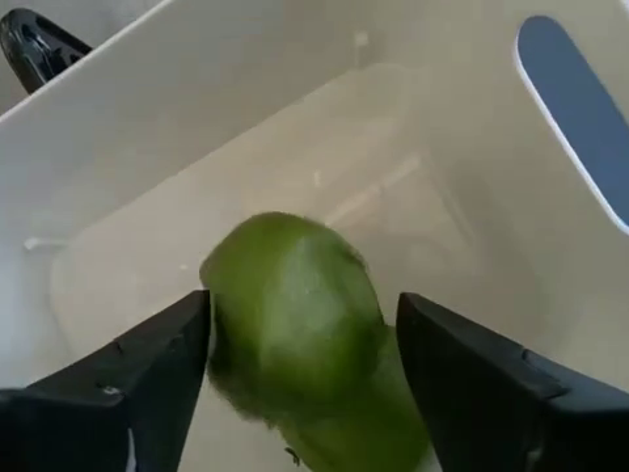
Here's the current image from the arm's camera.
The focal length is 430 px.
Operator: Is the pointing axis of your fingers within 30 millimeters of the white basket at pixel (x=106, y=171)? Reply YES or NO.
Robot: NO.
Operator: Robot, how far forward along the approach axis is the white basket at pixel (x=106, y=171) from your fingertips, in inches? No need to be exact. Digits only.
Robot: 2
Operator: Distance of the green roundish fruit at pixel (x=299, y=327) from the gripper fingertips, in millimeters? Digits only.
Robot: 10
